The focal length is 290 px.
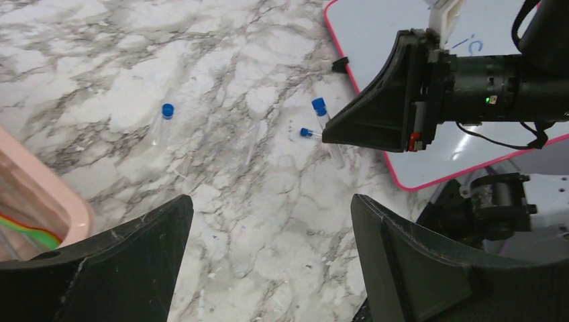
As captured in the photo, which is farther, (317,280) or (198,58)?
(198,58)

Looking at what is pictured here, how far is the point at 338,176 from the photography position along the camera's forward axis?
48.0 cm

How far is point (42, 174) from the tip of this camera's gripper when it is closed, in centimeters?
17.3

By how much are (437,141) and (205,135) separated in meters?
0.364

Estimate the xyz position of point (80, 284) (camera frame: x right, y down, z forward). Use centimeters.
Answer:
(-4.7, 2.8, 6.6)

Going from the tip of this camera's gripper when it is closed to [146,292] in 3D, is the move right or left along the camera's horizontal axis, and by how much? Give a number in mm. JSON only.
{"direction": "left", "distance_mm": 41}

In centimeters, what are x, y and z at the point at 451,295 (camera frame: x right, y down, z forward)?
(3.6, 2.9, 6.3)

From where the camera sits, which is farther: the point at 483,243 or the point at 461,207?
the point at 483,243

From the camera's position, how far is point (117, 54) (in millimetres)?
415

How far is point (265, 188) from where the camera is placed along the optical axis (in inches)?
16.65

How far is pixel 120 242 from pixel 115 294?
1.4 cm

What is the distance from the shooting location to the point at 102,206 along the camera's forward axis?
0.336 meters

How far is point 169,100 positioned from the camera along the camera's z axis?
41.8 cm

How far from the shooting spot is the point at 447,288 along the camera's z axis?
6.4cm

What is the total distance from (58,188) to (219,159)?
221 mm

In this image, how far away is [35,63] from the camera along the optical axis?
368 mm

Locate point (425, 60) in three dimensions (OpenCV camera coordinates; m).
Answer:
(0.110, -0.083, 0.229)

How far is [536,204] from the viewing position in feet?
1.260

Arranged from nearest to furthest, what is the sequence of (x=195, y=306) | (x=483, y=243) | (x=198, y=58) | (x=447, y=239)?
1. (x=447, y=239)
2. (x=195, y=306)
3. (x=198, y=58)
4. (x=483, y=243)

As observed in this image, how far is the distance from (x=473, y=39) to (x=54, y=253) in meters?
0.588

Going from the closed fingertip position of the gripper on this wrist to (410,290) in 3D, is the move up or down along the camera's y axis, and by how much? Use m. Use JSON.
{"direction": "down", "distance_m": 0.017}

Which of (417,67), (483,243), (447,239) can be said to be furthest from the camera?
(483,243)

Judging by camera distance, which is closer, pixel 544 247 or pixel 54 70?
pixel 54 70

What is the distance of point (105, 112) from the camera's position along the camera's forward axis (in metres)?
0.378

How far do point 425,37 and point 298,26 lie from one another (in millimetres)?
415

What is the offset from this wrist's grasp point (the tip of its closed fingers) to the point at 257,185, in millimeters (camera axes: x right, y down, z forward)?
(-36, 12, 270)

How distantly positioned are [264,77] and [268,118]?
0.081m
